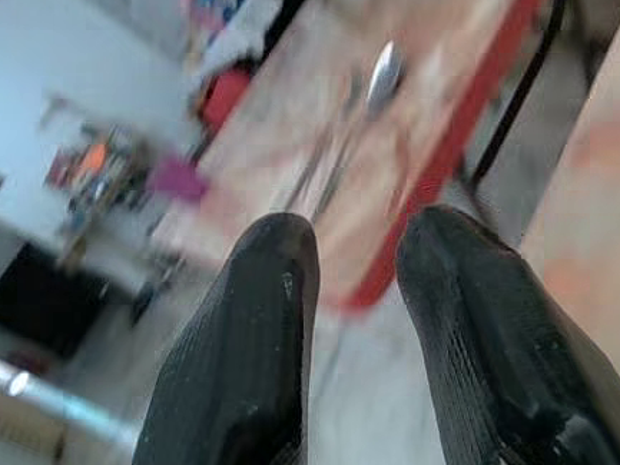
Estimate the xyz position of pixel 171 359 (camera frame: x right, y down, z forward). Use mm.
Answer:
(-16, 14, 67)

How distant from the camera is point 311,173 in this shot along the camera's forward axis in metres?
0.52

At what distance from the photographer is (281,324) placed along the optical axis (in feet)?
0.21

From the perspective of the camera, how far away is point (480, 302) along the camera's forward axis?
0.224ft

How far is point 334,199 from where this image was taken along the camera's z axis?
17.15 inches

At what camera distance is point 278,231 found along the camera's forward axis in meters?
0.09

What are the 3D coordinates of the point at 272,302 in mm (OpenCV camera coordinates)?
(-4, 8, 68)

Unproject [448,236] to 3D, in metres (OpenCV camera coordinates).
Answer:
(0.020, 0.001, 0.084)

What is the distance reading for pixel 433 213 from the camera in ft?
0.31

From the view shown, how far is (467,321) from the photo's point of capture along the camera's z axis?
69mm

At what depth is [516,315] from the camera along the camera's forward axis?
2.60 inches

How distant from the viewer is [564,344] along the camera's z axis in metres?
0.06
